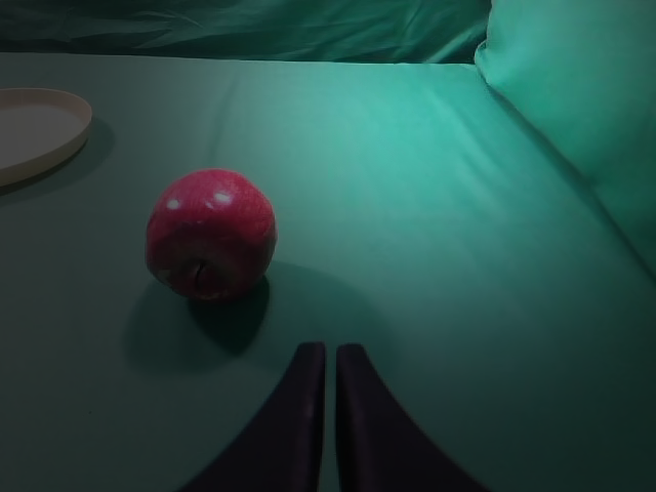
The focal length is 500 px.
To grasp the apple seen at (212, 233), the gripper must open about 0.072 metres.
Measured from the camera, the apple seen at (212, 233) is 0.274 metres away.
